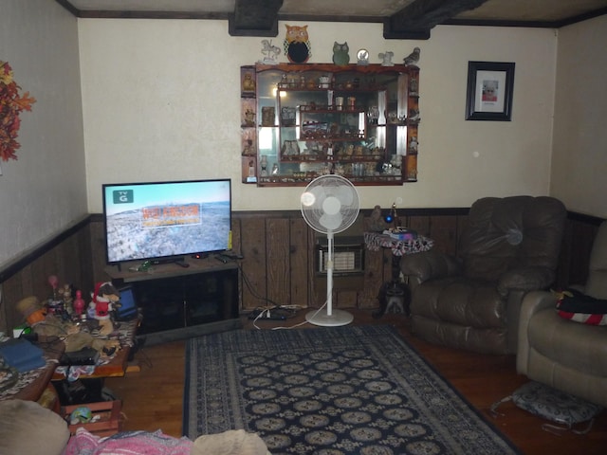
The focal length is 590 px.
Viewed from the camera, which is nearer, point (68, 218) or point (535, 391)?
point (535, 391)

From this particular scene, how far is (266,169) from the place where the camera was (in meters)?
4.96

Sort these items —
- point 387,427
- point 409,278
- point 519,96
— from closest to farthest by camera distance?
point 387,427 → point 409,278 → point 519,96

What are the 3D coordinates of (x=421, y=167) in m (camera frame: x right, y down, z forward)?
(1.04, -0.53, 5.17)

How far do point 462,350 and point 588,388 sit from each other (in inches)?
43.2

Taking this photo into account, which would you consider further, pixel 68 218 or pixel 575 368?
pixel 68 218

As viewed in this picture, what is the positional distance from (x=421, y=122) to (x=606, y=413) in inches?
109

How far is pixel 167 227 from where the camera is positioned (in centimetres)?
437

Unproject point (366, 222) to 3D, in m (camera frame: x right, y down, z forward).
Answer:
(0.54, -0.04, 5.07)

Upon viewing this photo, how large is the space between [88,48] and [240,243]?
6.39ft

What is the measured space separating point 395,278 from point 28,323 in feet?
9.49

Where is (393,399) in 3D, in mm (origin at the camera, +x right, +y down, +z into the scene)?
(513, 985, 3375)

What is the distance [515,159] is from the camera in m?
5.29

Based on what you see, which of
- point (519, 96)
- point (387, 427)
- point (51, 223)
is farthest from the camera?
point (519, 96)

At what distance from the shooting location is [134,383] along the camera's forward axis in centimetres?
364

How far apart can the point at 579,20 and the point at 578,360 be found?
10.1ft

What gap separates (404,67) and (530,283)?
2153 millimetres

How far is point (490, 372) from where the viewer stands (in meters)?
3.79

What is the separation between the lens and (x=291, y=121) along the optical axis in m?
4.92

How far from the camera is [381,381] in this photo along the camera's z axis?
3.62 meters

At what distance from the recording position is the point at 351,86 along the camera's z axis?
4895 millimetres

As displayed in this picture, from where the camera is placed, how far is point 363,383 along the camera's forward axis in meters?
3.59

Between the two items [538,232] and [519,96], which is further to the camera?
[519,96]
